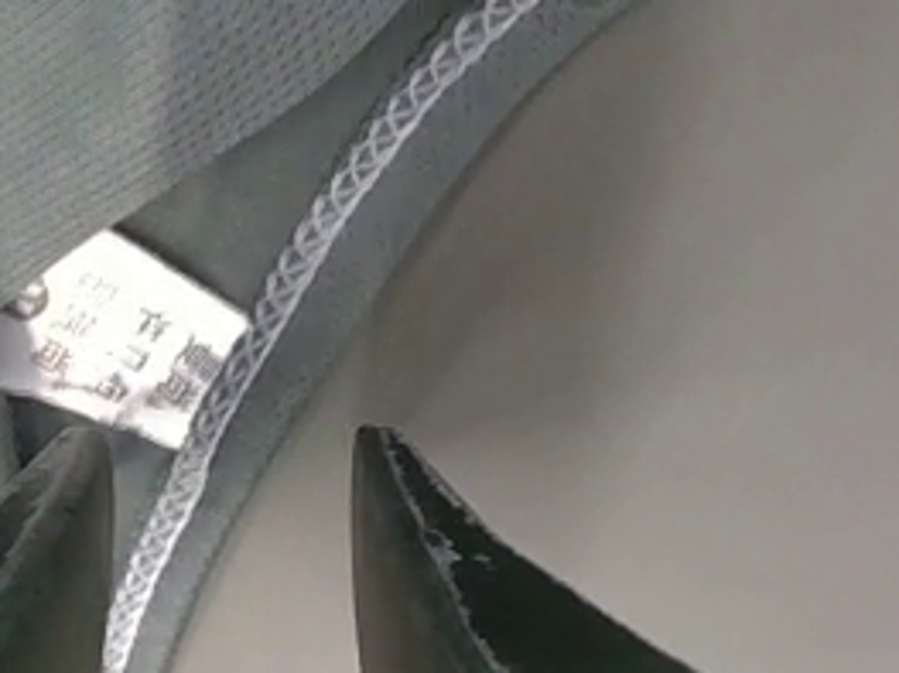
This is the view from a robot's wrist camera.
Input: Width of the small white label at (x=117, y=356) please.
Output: 2.4 cm
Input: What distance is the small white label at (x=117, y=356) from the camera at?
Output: 15.2 cm
